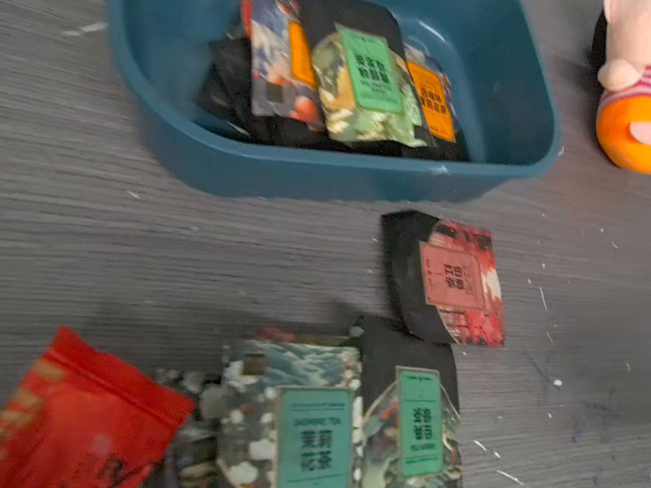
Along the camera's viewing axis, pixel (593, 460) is 27.5 cm out.
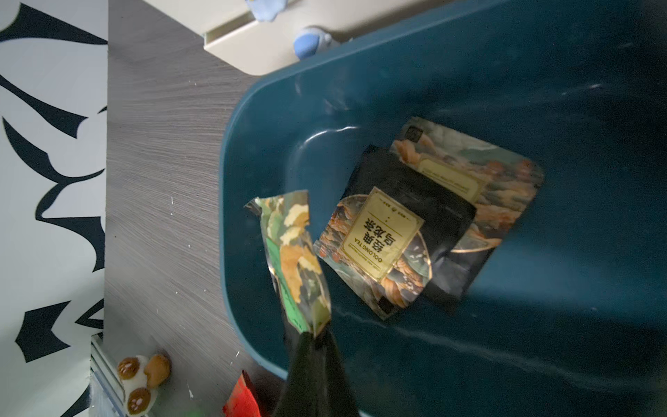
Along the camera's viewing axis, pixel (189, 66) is 28.7 cm out.
